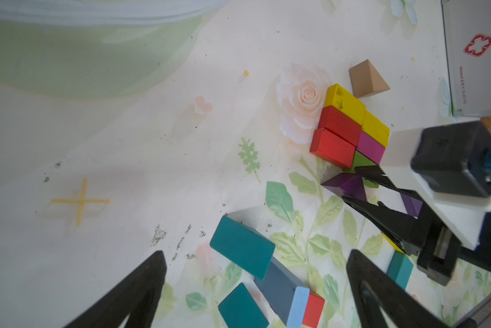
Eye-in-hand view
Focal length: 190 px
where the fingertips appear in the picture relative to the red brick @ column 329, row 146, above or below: Below.
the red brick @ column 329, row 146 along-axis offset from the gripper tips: 147 mm.
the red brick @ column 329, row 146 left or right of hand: Right.
